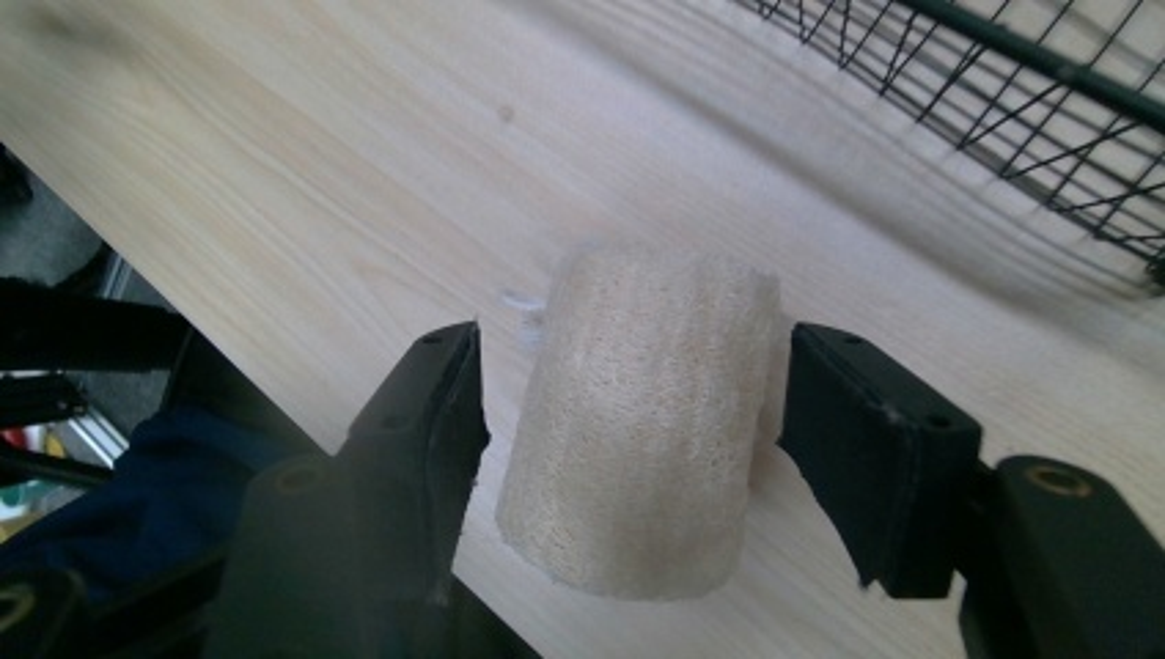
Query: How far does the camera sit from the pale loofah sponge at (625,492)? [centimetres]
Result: 13.3 centimetres.
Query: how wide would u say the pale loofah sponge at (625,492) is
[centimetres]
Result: 5.4 centimetres.
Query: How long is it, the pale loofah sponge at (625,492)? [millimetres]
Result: 78 millimetres.
